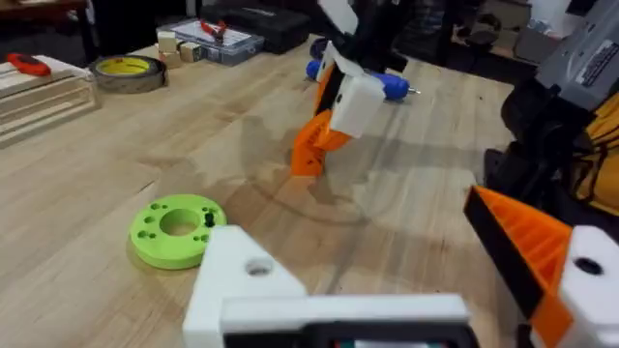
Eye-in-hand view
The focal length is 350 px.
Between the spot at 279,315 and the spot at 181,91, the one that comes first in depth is the spot at 279,315.
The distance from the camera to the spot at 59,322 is 27.3 centimeters.
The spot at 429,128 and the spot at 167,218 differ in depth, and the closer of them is the spot at 167,218.
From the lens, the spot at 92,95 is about 51.4 centimeters away.
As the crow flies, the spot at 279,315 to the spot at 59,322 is 27.0 centimeters.
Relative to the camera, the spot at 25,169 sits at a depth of 40.4 centimeters.
